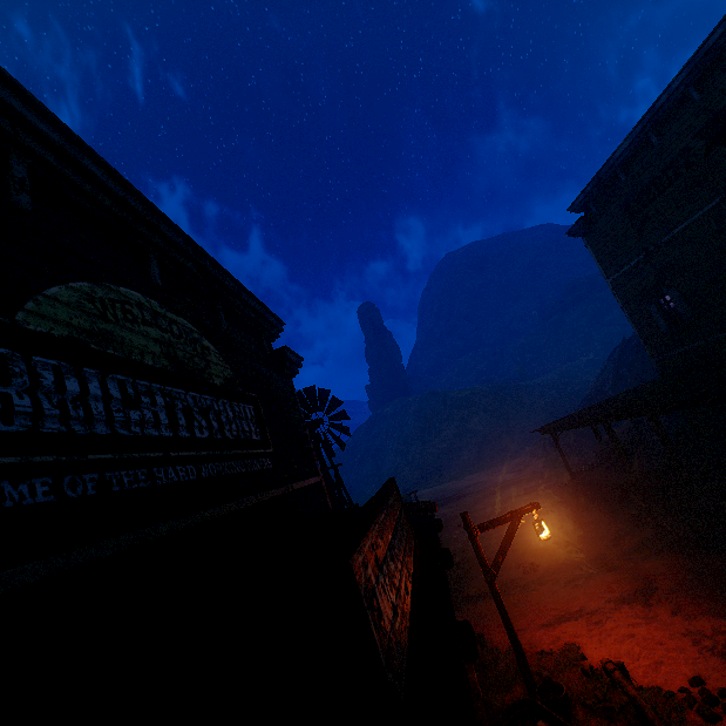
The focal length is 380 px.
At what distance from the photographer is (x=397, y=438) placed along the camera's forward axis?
6179 centimetres

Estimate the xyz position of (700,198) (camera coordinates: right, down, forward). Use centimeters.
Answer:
(1130, -548, 1242)

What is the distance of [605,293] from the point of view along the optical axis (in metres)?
69.7

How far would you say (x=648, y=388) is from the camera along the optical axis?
48.6ft

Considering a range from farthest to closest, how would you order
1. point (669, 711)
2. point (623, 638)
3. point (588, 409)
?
point (588, 409)
point (623, 638)
point (669, 711)

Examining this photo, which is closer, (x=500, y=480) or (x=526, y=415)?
(x=500, y=480)

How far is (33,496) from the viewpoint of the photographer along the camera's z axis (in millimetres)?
2485

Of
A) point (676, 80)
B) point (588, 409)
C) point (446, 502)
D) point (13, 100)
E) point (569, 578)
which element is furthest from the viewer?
point (446, 502)

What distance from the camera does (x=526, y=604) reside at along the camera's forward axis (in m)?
10.3

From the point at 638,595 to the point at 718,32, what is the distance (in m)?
15.2

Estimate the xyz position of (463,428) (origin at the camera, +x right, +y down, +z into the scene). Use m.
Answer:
(13.76, 8.95, 50.85)

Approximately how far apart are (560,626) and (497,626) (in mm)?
1611

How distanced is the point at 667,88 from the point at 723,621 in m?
14.9

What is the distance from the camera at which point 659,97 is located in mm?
12323

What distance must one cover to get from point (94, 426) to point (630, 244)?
1901 centimetres

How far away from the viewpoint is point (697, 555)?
9.61m

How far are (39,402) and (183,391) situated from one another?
188 cm

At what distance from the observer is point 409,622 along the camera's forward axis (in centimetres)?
254

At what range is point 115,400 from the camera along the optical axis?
3.52 m

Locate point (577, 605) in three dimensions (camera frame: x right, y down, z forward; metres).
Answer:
(5.40, 6.10, 9.35)

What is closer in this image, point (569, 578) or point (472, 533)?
point (472, 533)

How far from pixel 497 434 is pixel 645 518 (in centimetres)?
3549

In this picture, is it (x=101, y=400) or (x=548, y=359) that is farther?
(x=548, y=359)
